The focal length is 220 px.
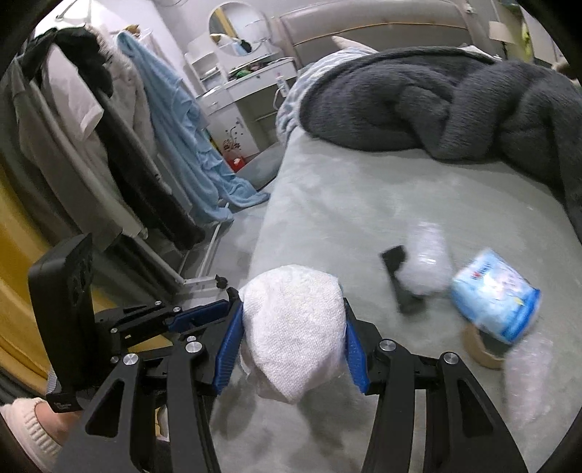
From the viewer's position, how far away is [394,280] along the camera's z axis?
0.159 m

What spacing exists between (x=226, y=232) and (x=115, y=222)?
715 millimetres

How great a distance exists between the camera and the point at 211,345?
7.7cm

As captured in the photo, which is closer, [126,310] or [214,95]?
[126,310]

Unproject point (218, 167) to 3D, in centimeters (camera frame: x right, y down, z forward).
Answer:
(-42.9, -46.0, 122.0)

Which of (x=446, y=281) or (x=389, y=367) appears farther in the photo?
(x=446, y=281)

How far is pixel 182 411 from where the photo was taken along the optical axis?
0.043m

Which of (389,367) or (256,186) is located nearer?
(389,367)

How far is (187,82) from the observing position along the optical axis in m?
1.268

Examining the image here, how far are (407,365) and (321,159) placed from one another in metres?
0.364

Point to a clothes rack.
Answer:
(91, 127)

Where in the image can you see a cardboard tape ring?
[479,351]

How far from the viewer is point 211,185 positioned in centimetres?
106.0

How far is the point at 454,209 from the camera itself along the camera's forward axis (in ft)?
0.624

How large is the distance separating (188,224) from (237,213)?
2.154 ft

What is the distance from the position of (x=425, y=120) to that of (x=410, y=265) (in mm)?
233

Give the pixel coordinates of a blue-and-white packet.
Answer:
(494, 302)

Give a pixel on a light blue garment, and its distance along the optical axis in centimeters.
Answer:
(174, 120), 78.9 centimeters

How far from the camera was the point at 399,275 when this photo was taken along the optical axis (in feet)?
0.466

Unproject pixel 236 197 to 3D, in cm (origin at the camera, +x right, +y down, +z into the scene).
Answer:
(-31.6, -27.7, 125.8)

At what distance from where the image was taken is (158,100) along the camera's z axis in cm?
69.4
